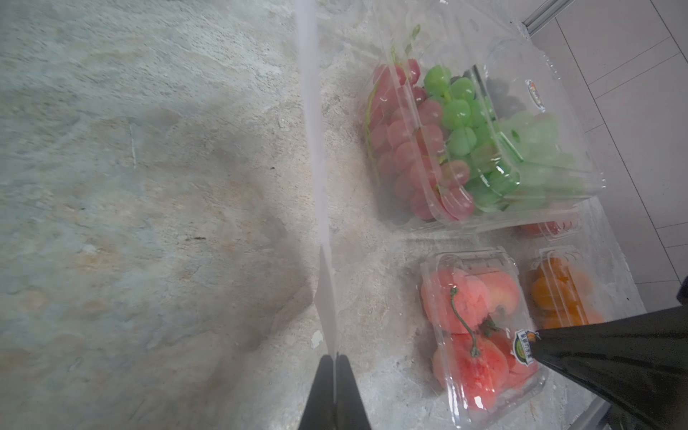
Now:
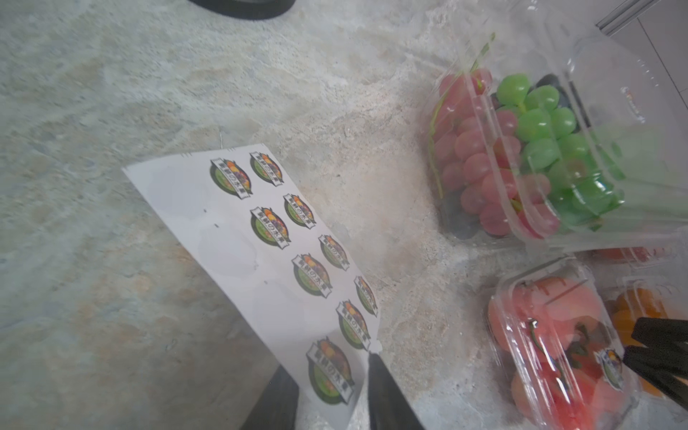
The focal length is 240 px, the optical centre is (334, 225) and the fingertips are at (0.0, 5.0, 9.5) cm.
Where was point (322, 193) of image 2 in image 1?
[255, 187]
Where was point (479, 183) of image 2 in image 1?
[408, 170]
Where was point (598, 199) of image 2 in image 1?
[499, 182]
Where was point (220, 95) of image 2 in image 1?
[128, 82]
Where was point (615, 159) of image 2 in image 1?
[513, 145]
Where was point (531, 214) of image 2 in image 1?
[448, 198]
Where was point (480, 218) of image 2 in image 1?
[410, 204]
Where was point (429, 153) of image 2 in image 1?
[367, 143]
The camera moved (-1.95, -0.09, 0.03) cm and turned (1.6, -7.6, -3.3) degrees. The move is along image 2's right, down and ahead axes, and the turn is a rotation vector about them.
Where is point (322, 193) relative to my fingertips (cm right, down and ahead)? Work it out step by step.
Match in image 1: (255, 187)
Lens distortion: small
With the camera's turn undone = (255, 187) rotated by (-1.6, 7.6, 3.3) degrees = (291, 192)
Shift in x = 291 - 322 = -31 px
Pixels from centre = 291 - 334 = -43 px
Depth = (focal length * move right - pixels from centre * move ahead) / shift = (240 * (-1.95) - (-43) * 0.03) / (-31) = (-468 - (-1.29)) / (-31) = -466.71 / (-31) = 15.1 cm
Right of the camera = (x - centre x) * depth / focal length = (322 - 334) * 15.1 / 240 = -0.8 cm
Down from the camera = (y - centre y) * depth / focal length = (193 - 225) * 15.1 / 240 = -2.0 cm
Offset = (right, down, depth) - fingertips = (-0.8, -2.0, 15.1) - (0.0, 5.0, 9.5) = (-0.8, -7.0, 5.6) cm
Between the fingers? no
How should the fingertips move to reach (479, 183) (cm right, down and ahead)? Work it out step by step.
Match in image 1: (408, 170)
Lens distortion: small
With the camera's turn undone = (408, 170) rotated by (-1.6, 7.6, 3.3) degrees = (447, 180)
Shift in x = 447 - 479 = -32 px
Pixels from centre = 447 - 334 = 113 px
Depth = (focal length * move right - pixels from centre * move ahead) / shift = (240 * (-1.95) - 113 * 0.03) / (-32) = (-468 - 3.39) / (-32) = -471.39 / (-32) = 14.7 cm
Right of the camera ~ 9.0 cm
Down from the camera ~ -2.4 cm
Offset = (right, down, depth) - fingertips = (9.0, -2.4, 14.7) - (0.0, 5.0, 9.5) = (9.0, -7.4, 5.2) cm
Between the fingers? no
